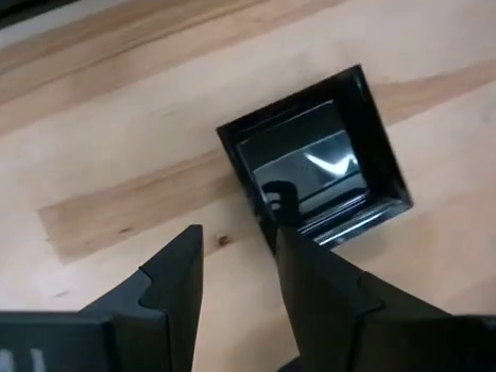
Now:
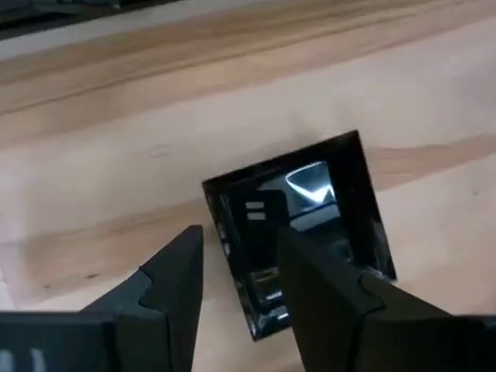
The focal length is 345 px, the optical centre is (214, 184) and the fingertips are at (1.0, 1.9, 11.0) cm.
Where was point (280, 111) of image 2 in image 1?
[285, 56]
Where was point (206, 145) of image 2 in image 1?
[217, 95]
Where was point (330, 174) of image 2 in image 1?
[339, 111]
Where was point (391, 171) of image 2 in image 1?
[399, 105]
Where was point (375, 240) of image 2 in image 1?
[391, 175]
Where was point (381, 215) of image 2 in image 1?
[394, 148]
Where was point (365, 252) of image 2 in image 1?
[382, 185]
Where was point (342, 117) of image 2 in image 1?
[346, 54]
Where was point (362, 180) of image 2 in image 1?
[372, 117]
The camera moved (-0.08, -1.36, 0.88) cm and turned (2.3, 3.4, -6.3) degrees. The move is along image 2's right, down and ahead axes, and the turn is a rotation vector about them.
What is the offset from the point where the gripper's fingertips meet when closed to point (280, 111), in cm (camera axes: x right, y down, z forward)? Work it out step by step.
Same point in image 1: (285, 56)
Lens distortion: small
With the camera's turn undone = (285, 56) rotated by (-2.3, -3.4, 6.3) degrees = (276, 80)
Parallax in y = 80 - 111 = -31 px
Pixels from centre = 80 - 184 = -104 px
Depth = (focal length * move down - pixels from centre * move ahead) / parallax = (345 * (-1.36) - (-104) * 0.88) / (-31) = (-469.2 - (-91.52)) / (-31) = -377.68 / (-31) = 12.2 cm
Right of the camera = (x - centre x) * depth / focal length = (280 - 214) * 12.2 / 345 = 2.3 cm
Down from the camera = (y - centre y) * depth / focal length = (111 - 184) * 12.2 / 345 = -2.6 cm
From the fingertips = (right, down, depth) - fingertips = (2.3, -2.6, 12.2) - (1.0, 1.9, 11.0) = (1.3, -4.5, 1.2) cm
Is that point where the fingertips would close? no
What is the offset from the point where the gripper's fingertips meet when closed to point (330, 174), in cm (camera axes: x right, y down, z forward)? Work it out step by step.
Same point in image 1: (339, 111)
Lens distortion: small
With the camera's turn undone = (339, 111) rotated by (-2.3, -3.4, 6.3) degrees = (322, 139)
Parallax in y = 139 - 174 = -35 px
Pixels from centre = 139 - 184 = -45 px
Depth = (focal length * move down - pixels from centre * move ahead) / parallax = (345 * (-1.36) - (-45) * 0.88) / (-35) = (-469.2 - (-39.6)) / (-35) = -429.6 / (-35) = 12.3 cm
Right of the camera = (x - centre x) * depth / focal length = (330 - 214) * 12.3 / 345 = 4.1 cm
Down from the camera = (y - centre y) * depth / focal length = (174 - 184) * 12.3 / 345 = -0.4 cm
From the fingertips = (right, down, depth) - fingertips = (4.1, -0.4, 12.3) - (1.0, 1.9, 11.0) = (3.1, -2.3, 1.3) cm
Is that point where the fingertips would close? no
